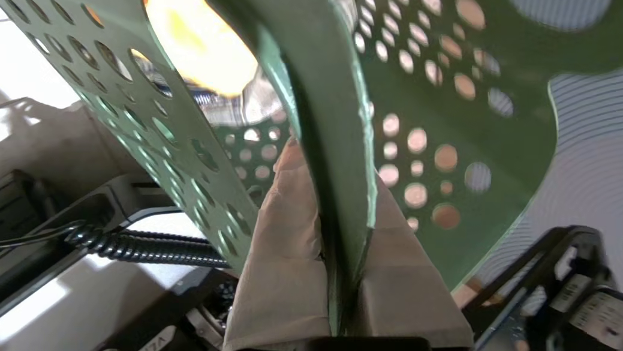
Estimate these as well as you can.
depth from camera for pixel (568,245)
I'd estimate 41.3 cm.

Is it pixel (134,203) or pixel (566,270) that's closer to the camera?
Going with pixel (134,203).

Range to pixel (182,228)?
33.8 cm from the camera.

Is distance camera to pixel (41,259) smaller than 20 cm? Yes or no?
No.

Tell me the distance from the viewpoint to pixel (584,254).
Maybe 40.8 cm.

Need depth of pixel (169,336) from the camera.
41.3 cm from the camera.

